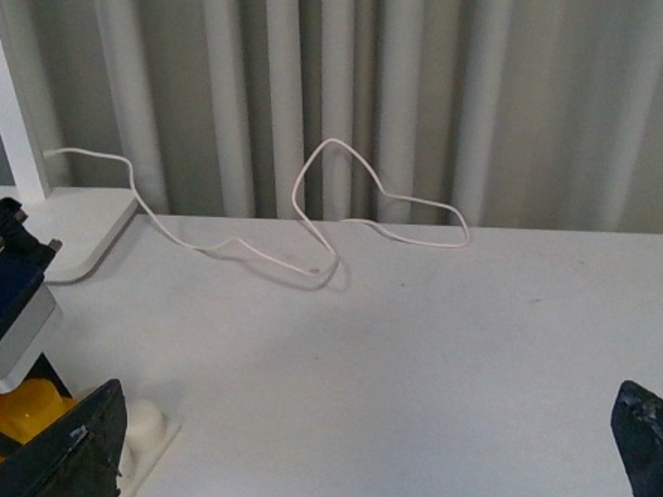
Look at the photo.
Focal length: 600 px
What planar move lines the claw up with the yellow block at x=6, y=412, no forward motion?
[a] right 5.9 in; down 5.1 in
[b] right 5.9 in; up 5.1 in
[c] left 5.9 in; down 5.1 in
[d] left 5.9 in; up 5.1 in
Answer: c
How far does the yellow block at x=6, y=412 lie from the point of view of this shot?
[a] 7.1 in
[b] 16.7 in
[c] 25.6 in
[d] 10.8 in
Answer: d
